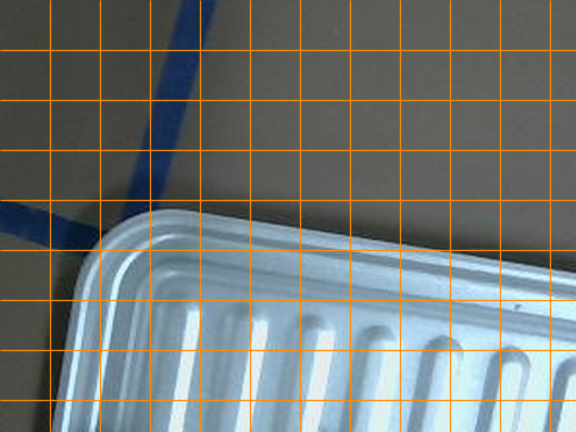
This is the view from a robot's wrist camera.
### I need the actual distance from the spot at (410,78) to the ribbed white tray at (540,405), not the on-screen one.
0.105 m

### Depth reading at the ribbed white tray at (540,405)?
0.273 m

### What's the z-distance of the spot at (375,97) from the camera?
0.266 m

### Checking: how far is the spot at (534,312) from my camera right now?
0.271 m

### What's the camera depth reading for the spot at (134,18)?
0.263 m

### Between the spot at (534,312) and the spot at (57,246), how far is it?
0.144 m

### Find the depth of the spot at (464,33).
0.266 m

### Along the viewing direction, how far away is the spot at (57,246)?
0.267 m

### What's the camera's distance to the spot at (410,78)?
0.266 m

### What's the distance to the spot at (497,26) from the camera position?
0.266 m

